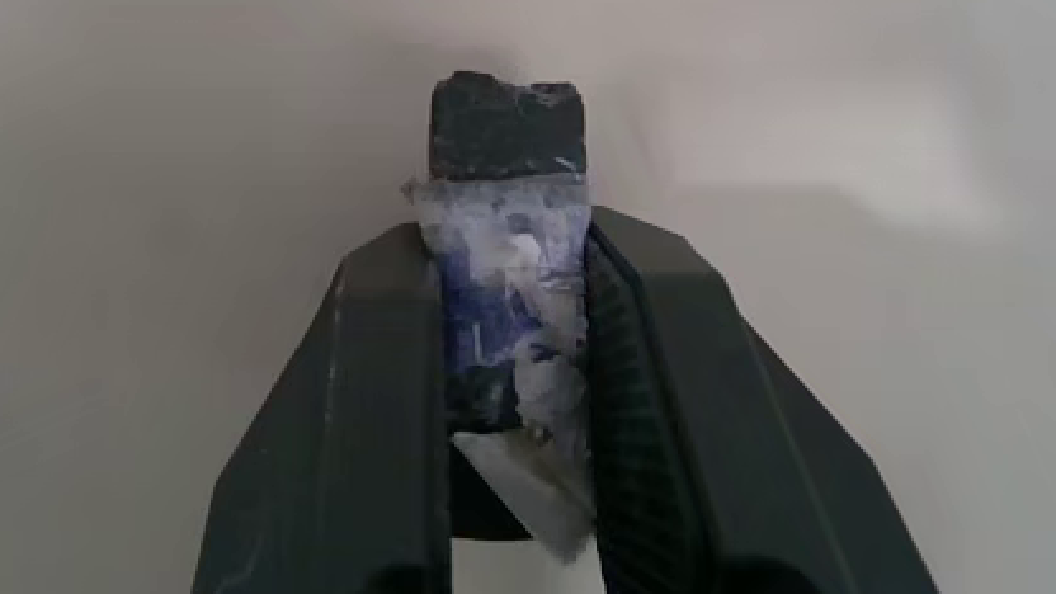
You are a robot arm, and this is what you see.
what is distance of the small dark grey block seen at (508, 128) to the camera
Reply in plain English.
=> In this image, the depth of the small dark grey block seen at (508, 128) is roughly 9.0 centimeters.
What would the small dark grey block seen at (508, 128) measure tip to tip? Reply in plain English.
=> The estimate for the length of the small dark grey block seen at (508, 128) is 1.4 centimeters.
